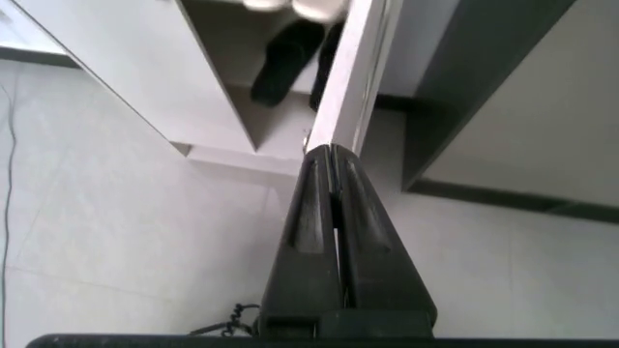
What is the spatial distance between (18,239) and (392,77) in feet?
4.426

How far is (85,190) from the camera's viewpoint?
3.546ft

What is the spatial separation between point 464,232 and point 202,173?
0.858 meters

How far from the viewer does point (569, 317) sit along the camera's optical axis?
914 millimetres

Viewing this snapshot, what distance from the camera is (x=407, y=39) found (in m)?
0.818

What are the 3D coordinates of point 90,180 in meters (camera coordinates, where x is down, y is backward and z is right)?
(0.025, -1.085, -0.752)

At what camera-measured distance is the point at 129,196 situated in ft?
3.478

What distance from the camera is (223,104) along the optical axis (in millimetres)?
691

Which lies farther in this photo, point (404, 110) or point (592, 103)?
point (404, 110)

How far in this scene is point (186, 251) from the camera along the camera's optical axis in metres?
1.016

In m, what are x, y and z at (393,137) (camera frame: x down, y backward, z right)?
(-0.120, -1.078, 0.288)

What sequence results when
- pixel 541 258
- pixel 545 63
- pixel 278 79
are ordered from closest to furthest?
1. pixel 545 63
2. pixel 278 79
3. pixel 541 258

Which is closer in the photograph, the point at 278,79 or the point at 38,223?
the point at 278,79

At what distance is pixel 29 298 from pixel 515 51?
142.8 cm

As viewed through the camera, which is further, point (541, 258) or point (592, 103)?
point (541, 258)

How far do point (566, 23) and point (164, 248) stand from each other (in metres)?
1.086

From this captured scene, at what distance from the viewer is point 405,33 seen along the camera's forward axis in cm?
80.3

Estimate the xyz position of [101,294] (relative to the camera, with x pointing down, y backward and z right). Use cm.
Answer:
(38.6, -99.8, -65.8)

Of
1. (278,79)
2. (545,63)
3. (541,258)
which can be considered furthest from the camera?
(541,258)

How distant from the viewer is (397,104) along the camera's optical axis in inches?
43.30

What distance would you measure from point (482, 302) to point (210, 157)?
966mm

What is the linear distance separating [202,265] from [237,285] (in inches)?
5.11

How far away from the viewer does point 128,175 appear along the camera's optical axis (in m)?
1.071
